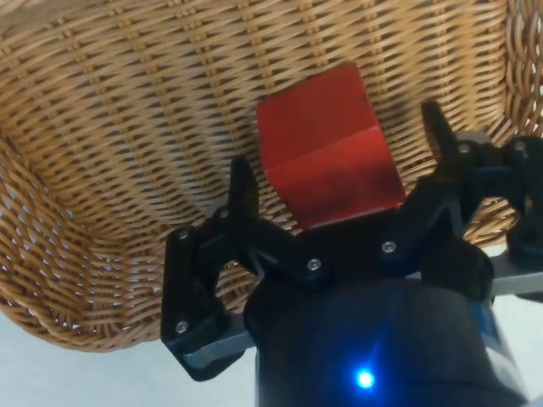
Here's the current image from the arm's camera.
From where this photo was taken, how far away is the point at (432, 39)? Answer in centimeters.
About 23.8 cm.

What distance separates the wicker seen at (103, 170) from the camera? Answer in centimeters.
About 26.7 cm.

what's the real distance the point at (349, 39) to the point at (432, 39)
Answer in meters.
About 0.039 m.

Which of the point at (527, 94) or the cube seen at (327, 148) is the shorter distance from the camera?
The cube seen at (327, 148).

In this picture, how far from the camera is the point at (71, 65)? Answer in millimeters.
About 226 mm.

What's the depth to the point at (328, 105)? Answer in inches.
About 8.7 in.

